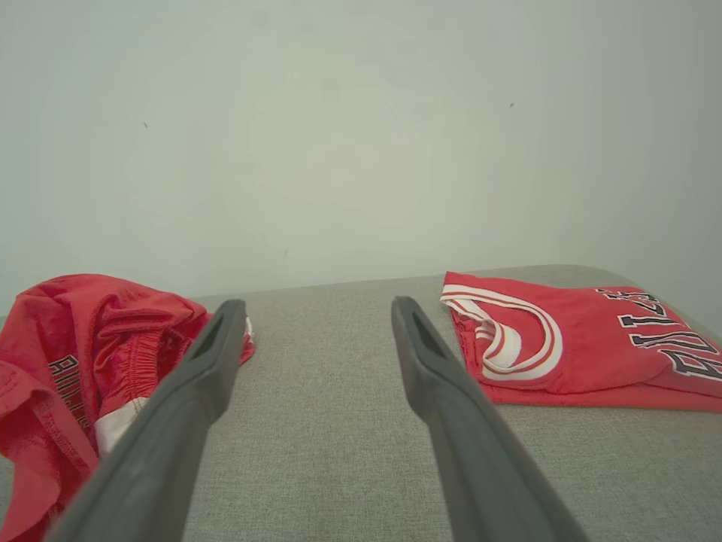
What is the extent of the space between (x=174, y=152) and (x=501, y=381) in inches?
23.47

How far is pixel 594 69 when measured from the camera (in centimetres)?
57.6

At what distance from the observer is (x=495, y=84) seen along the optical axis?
0.581 m

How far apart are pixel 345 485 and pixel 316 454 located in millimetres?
32

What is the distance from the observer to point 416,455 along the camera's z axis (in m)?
0.246

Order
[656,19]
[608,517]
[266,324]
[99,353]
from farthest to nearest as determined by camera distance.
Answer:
[656,19] > [266,324] > [99,353] > [608,517]

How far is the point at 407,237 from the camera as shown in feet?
2.167

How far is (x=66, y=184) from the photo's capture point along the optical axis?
0.610 meters

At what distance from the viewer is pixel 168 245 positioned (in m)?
0.654

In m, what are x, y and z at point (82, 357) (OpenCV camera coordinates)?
(-0.192, 0.059, 0.232)

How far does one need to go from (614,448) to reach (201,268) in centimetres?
64.8

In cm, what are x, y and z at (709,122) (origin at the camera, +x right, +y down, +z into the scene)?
(54.2, -23.1, 60.1)

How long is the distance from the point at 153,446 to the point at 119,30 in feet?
2.294

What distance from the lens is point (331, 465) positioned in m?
0.240

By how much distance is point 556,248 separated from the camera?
2.205 ft

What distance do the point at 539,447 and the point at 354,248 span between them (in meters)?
0.467

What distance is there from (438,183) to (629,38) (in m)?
0.329

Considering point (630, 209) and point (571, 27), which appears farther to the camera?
point (630, 209)

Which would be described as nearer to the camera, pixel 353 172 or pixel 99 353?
pixel 99 353

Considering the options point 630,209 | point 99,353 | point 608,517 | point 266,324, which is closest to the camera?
point 608,517

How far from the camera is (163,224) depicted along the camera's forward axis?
0.640 metres

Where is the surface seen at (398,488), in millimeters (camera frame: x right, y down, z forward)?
(25, 140, 225)
